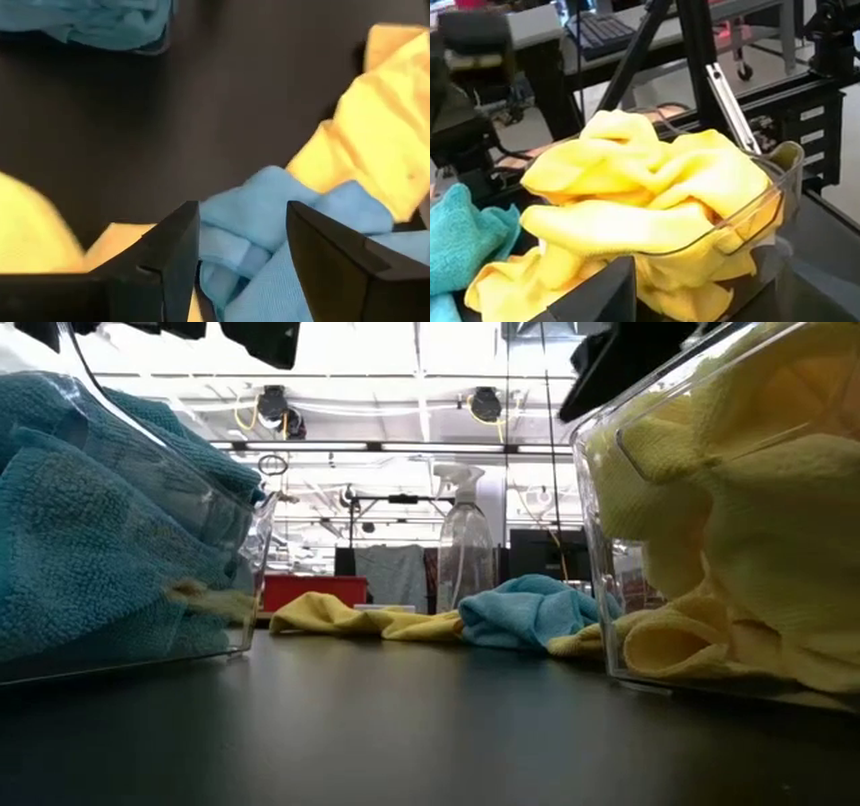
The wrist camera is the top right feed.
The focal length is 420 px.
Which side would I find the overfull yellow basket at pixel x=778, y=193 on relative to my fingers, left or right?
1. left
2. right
2
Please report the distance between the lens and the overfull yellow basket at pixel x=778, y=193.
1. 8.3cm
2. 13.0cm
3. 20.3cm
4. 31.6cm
4
